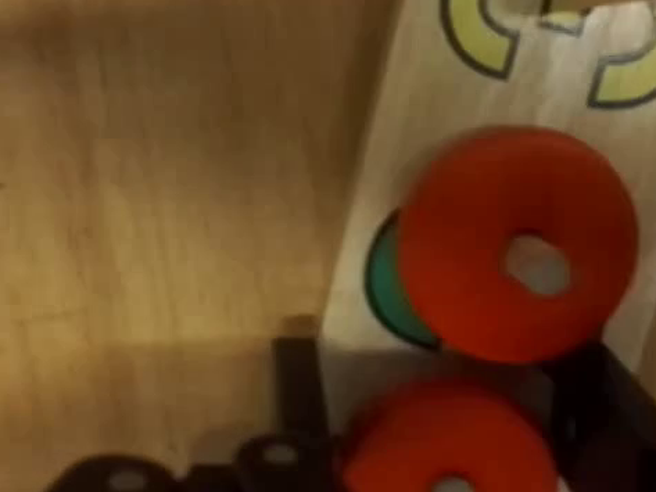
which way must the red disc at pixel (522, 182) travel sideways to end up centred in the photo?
left
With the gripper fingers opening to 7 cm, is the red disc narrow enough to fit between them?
yes
